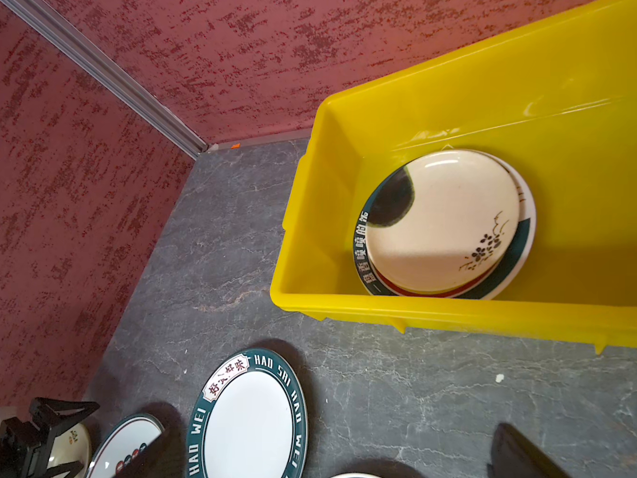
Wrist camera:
Suppose the image is cut down the middle and the two halves trade places. Would the part of the yellow plastic bin at 631,98 then sit in the left-hand half? yes
For someone behind the camera facing the same way, is the yellow plastic bin at 631,98 on their left-hand side? no
